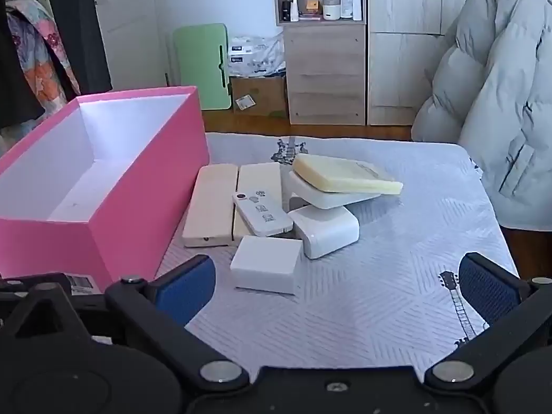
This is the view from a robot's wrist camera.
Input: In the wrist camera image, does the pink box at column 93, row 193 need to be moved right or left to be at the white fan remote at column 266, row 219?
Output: right
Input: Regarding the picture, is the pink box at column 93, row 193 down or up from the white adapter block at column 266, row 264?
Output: up
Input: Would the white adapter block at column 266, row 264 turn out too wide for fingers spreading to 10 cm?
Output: no
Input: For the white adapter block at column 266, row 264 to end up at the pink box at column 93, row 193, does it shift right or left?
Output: left
